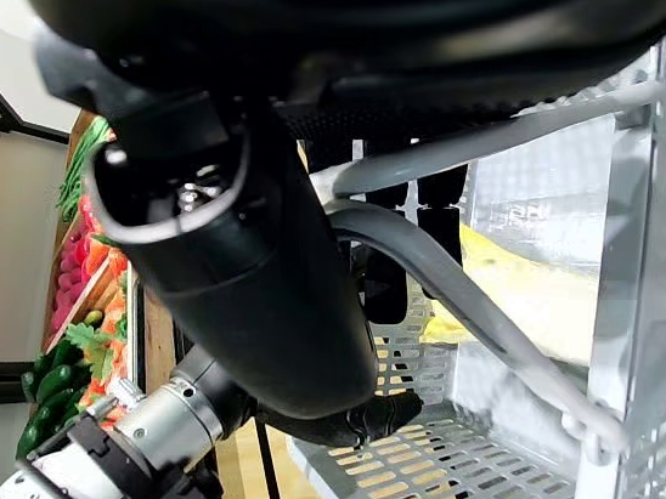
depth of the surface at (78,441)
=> approximately 17.6 centimetres
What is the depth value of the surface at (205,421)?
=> approximately 20.8 centimetres
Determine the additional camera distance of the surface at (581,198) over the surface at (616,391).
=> approximately 15.7 centimetres
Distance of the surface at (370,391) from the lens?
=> approximately 8.2 centimetres
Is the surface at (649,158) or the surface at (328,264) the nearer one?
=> the surface at (328,264)
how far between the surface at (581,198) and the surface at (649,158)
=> approximately 18.5 centimetres
